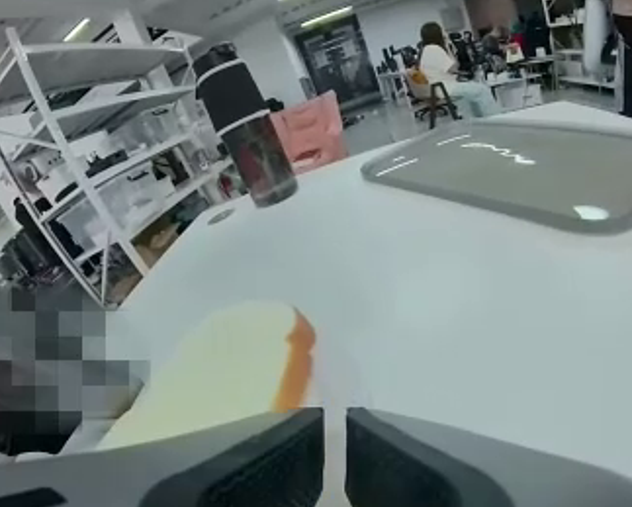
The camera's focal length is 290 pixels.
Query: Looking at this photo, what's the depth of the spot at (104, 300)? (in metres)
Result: Roughly 1.799 metres.
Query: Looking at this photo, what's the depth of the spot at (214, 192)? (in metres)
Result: Roughly 3.497 metres.
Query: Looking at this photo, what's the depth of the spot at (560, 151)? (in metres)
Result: Roughly 0.283 metres.
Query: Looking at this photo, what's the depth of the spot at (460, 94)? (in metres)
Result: Roughly 2.586 metres.
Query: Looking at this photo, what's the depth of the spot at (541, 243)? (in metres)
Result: Roughly 0.187 metres.
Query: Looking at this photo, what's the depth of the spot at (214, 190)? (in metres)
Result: Roughly 3.493 metres.
